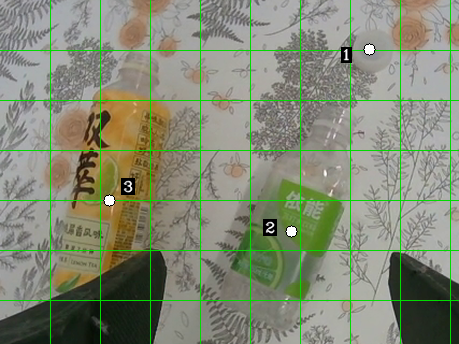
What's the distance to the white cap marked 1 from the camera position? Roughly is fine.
35 cm.
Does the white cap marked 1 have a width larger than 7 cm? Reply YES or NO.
NO.
